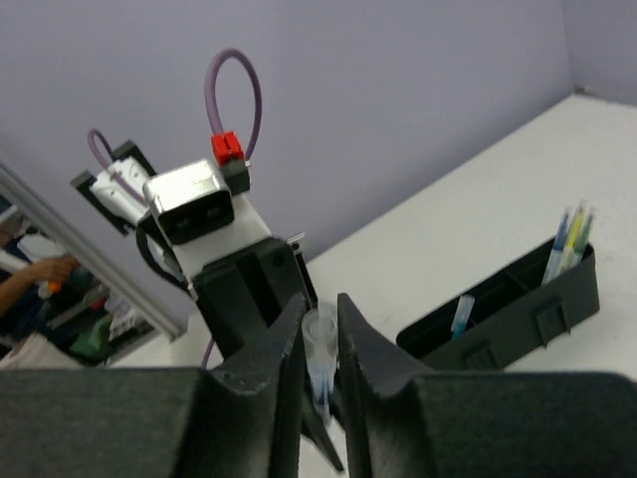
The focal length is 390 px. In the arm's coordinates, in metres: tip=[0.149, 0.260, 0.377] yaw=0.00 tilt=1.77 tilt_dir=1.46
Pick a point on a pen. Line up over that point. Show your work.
Pen: pixel (551, 271)
Spot straight below the gripper: below the image
Offset right in the image ≈ 0.139 m
Offset up in the image ≈ 0.233 m
Image right, in the arm's axes = (cos(yaw), sin(yaw)) = (cos(0.00), sin(0.00)) = (1.000, 0.000)
Image up, in the arm's axes = (-sin(yaw), cos(yaw)) = (0.000, 1.000)
Move = offset right · image right + offset up · image up = 0.139 · (1.000, 0.000) + 0.233 · (0.000, 1.000) = (0.139, 0.233) m
Goal = tip + move = (0.149, 0.260) + (0.139, 0.233) = (0.288, 0.493) m
Distance to move = √(0.139² + 0.233²) = 0.271 m
Lined up before the move (within 0.02 m)? 0.271 ≥ 0.02, so no
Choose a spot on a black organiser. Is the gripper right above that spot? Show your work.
Black organiser: pixel (519, 314)
Spot straight below the gripper: below the image
Offset right in the image ≈ 0.085 m
Offset up in the image ≈ 0.185 m
Image right, in the arm's axes = (cos(yaw), sin(yaw)) = (cos(0.00), sin(0.00)) = (1.000, 0.000)
Image up, in the arm's axes = (-sin(yaw), cos(yaw)) = (0.000, 1.000)
Move = offset right · image right + offset up · image up = 0.085 · (1.000, 0.000) + 0.185 · (0.000, 1.000) = (0.085, 0.185) m
Goal = tip + move = (0.149, 0.260) + (0.085, 0.185) = (0.234, 0.445) m
Distance to move = √(0.085² + 0.185²) = 0.204 m
Lined up (within 0.02 m)? 0.204 ≥ 0.02, so no
